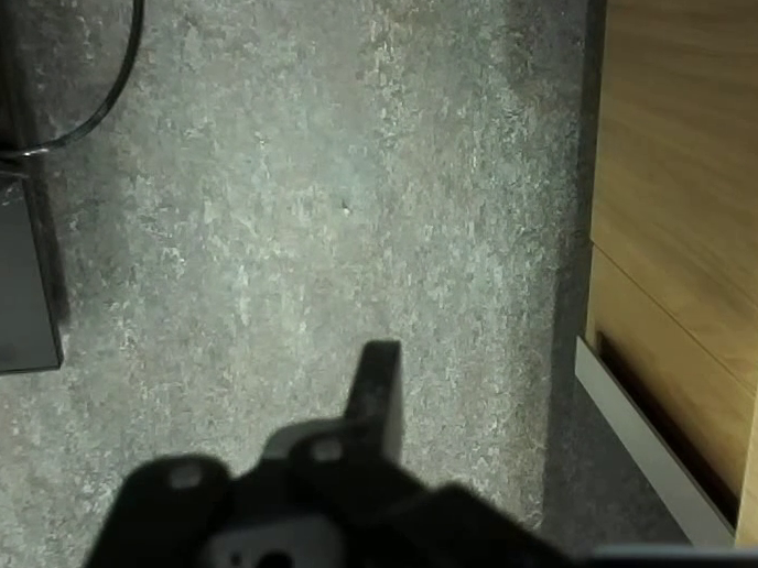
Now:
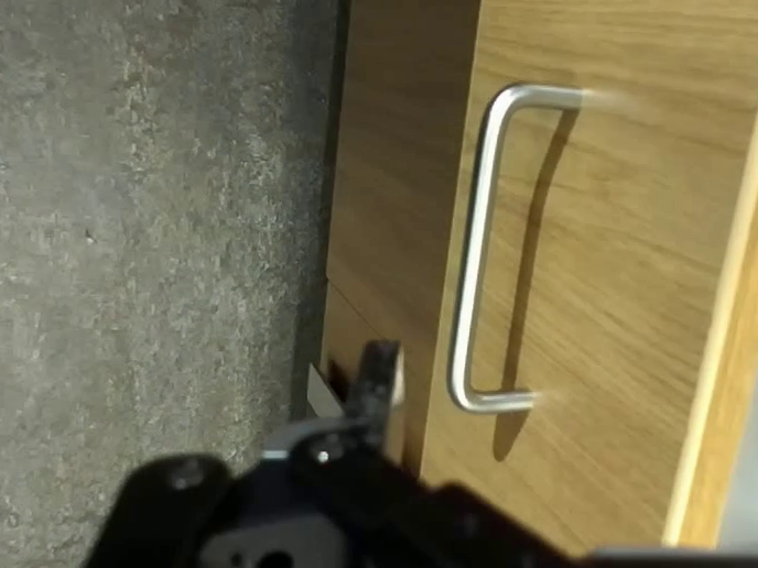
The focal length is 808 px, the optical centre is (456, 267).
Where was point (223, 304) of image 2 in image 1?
[478, 271]
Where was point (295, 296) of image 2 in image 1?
[554, 261]
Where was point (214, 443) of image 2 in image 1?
[474, 415]
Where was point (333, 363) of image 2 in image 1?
[601, 335]
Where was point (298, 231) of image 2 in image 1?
[553, 190]
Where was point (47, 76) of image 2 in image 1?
[298, 45]
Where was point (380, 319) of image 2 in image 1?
[661, 286]
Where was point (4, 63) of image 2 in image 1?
[258, 35]
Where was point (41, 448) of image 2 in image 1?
[312, 418]
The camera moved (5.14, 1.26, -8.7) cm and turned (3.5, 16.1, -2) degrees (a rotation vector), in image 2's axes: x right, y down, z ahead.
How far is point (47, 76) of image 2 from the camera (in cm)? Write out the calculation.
Same point in image 1: (298, 45)
Lens distortion: small
Without the rotation = (298, 45) rotated by (-3.5, -16.1, 2) degrees = (54, 68)
Parallax in y = 68 − 76 = -8 px, too small to triangulate
Estimated depth ≈ 85.6 cm
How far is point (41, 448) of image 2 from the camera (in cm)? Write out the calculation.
Same point in image 1: (312, 418)
Lens distortion: small
Without the rotation = (312, 418) rotated by (-3.5, -16.1, 2) degrees = (47, 478)
Parallax in y = 478 − 448 = 30 px
Pixels from centre = 478 − 267 = 211 px
Depth = (focal length × move down − pixels from centre × move ahead) / parallax = (808 × 1.26 − 211 × (-8.7)) / 30 = (1018.08 − (-1835.7)) / 30 = 2853.78 / 30 = 95.1 cm
